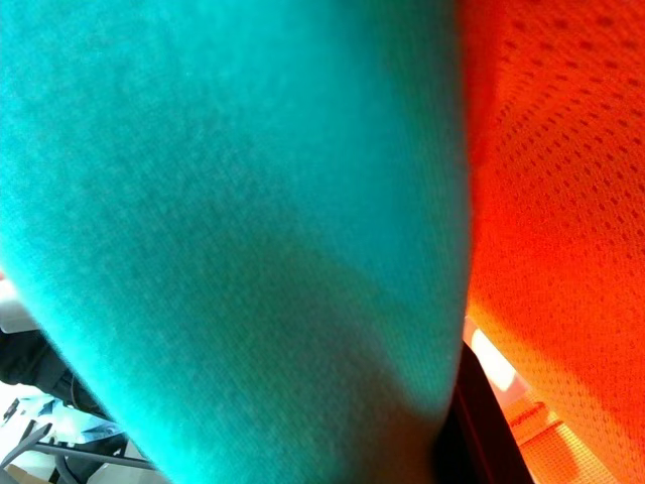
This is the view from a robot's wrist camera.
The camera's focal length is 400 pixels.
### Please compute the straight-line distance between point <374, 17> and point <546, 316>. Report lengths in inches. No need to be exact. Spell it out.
Four inches.

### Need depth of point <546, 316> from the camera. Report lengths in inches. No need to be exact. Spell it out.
Four inches.

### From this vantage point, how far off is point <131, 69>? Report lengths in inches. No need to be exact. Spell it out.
Two inches.

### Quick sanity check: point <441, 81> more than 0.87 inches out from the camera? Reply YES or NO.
YES.

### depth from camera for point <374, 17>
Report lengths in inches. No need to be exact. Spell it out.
Two inches.

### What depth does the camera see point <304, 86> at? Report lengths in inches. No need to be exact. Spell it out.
Two inches.

